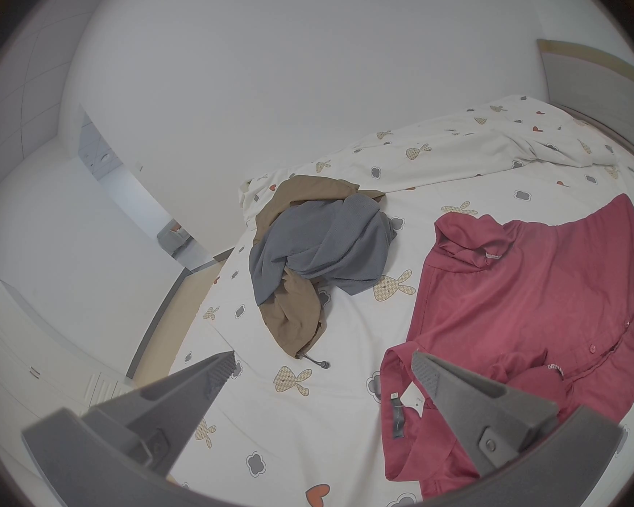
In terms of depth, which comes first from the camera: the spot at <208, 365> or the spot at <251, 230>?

the spot at <208, 365>

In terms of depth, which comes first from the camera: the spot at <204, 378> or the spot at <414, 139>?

the spot at <204, 378>

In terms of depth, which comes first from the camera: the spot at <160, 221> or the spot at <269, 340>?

the spot at <269, 340>

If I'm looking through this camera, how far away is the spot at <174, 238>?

385.4 cm

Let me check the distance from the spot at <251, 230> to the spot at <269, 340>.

65.5 cm

